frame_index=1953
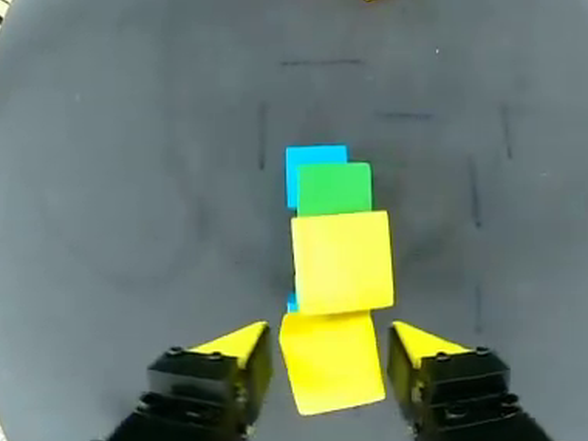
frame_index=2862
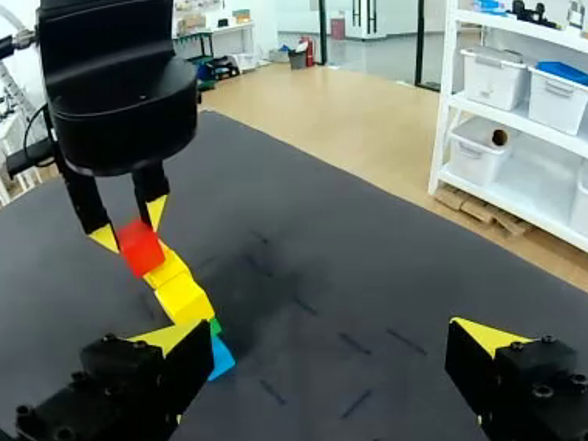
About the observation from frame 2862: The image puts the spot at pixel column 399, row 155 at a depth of 204.8 cm.
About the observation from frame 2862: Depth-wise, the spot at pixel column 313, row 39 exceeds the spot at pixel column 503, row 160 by 259.9 cm.
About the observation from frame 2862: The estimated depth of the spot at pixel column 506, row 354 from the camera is 6.4 cm.
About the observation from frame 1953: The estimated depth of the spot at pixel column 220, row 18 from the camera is 19.3 cm.
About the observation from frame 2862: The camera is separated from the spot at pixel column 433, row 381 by 23.5 cm.
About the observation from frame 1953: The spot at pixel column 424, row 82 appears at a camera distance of 18.6 cm.
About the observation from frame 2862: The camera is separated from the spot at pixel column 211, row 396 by 24.8 cm.
